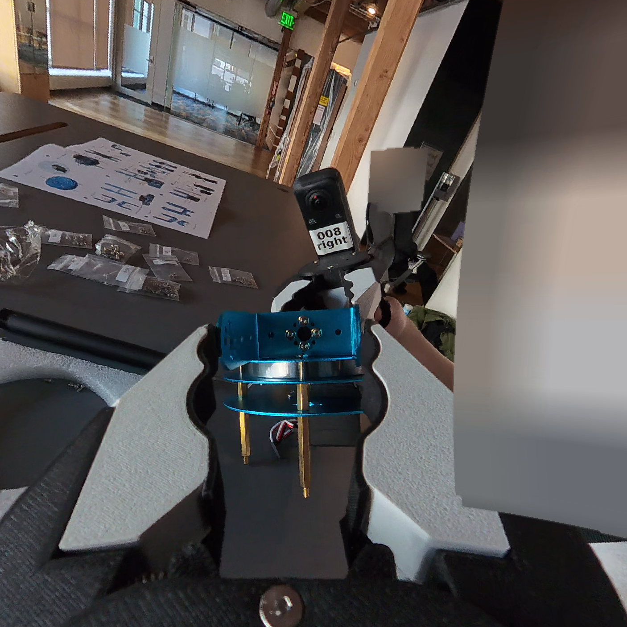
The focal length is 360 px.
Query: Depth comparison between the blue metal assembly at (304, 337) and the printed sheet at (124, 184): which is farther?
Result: printed sheet
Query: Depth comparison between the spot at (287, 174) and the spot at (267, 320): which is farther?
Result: spot at (287, 174)
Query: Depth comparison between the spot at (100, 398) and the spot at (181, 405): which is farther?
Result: spot at (100, 398)
